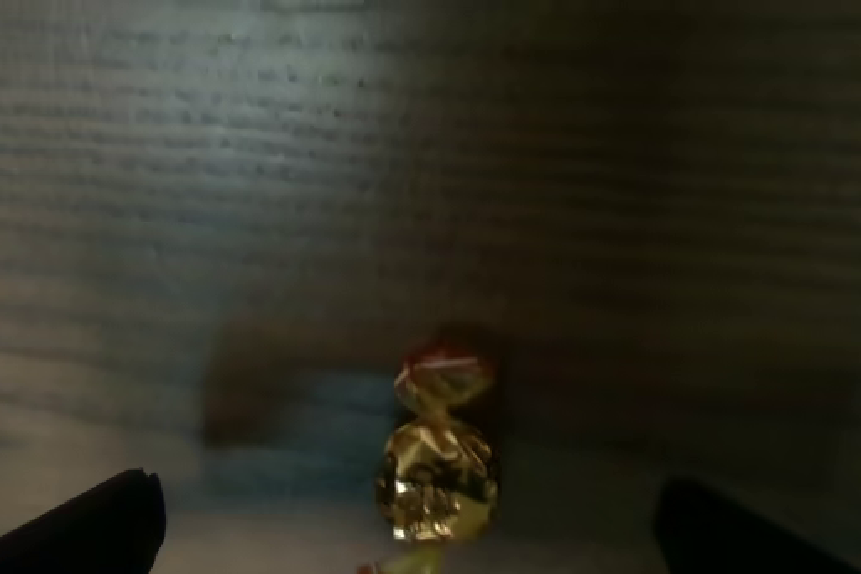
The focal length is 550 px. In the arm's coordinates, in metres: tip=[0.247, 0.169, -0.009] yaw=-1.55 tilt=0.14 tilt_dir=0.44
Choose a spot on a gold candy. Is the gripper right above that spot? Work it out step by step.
Gold candy: at (435, 479)
Going straight down, the gripper lands at: (416, 476)
Offset right in the image ≈ 0.003 m
Offset up in the image ≈ 0.001 m
Image right, in the arm's axes = (cos(yaw), sin(yaw)) = (cos(-1.55), sin(-1.55)) = (0.021, -1.000)
Image up, in the arm's axes = (-sin(yaw), cos(yaw)) = (1.000, 0.021)
Move = offset right × image right + offset up × image up = 0.003 × (0.021, -1.000) + 0.001 × (1.000, 0.021) = (0.001, -0.003) m
New position = tip + move = (0.247, 0.169) + (0.001, -0.003) = (0.248, 0.166) m
Length of the move = √(0.001² + (-0.003)²) = 0.003 m
Lined up (within 0.02 m)? 0.003 < 0.02, so yes
